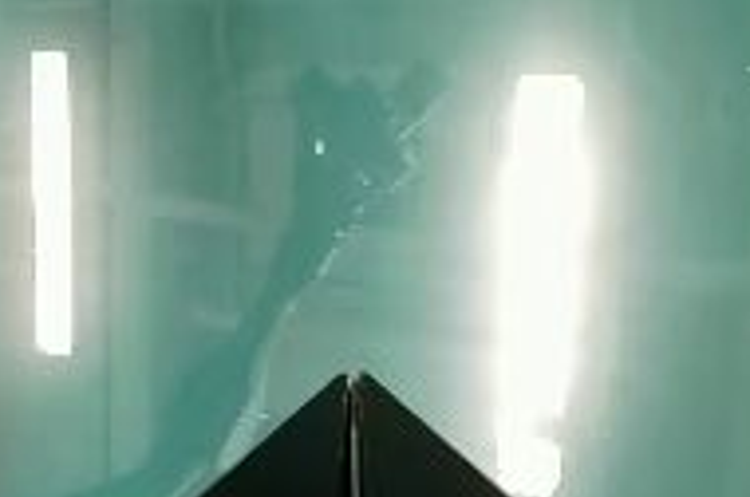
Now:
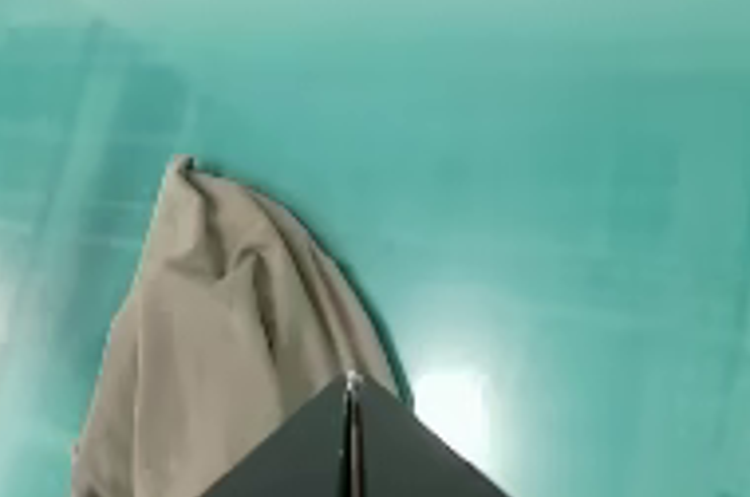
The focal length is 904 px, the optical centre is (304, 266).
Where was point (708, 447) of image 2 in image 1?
[739, 195]
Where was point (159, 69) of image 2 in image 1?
out of view
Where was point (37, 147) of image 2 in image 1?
out of view
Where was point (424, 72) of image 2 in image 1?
out of view
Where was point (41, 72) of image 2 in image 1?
out of view
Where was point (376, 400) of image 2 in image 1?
on the gripper
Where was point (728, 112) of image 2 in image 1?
out of view
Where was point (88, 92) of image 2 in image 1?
out of view
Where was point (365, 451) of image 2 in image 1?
on the gripper
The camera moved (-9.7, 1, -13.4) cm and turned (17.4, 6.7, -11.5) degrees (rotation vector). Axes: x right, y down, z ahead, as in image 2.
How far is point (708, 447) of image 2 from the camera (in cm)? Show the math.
Match in image 1: (739, 195)
Lens distortion: small
Without the rotation = (739, 195) rotated by (-17.4, -6.7, 11.5) degrees = (606, 546)
Parallax in x = 606 - 708 = -102 px
Pixels from centre = 606 - 304 = 302 px
Depth = (focal length * move right - pixels from centre * move ahead) / parallax = (904 * (-9.7) - 302 * (-13.4)) / (-102) = (-8768.8 - (-4046.8)) / (-102) = -4722 / (-102) = 46.3 cm
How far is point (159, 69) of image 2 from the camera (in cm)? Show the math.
Match in image 1: out of view, so can't triangulate
Depth by eye ~ 71.8 cm
